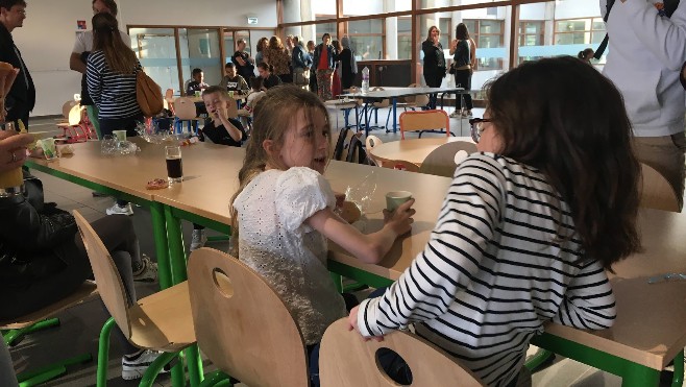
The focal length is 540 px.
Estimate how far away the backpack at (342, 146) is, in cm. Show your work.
Edge pixels: (346, 127), (338, 160)
True size ≈ 18.5 cm
Apparent size = √((346 − 338)² + (160 − 127)²) = 34 px
Distance from the camera = focal length × true size / apparent size = 540 × 18.5 / 34 = 293.8 cm
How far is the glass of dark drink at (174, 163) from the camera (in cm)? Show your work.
Edge pixels: (172, 145), (176, 182)
True size ≈ 14.5 cm
Apparent size = √((176 − 172)² + (182 − 145)²) = 37 px
Distance from the camera = focal length × true size / apparent size = 540 × 14.5 / 37 = 211.6 cm
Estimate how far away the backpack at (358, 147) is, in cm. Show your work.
Edge pixels: (358, 134), (358, 163)
True size ≈ 15.5 cm
Apparent size = 163 − 134 = 29 px
Distance from the camera = focal length × true size / apparent size = 540 × 15.5 / 29 = 288.6 cm
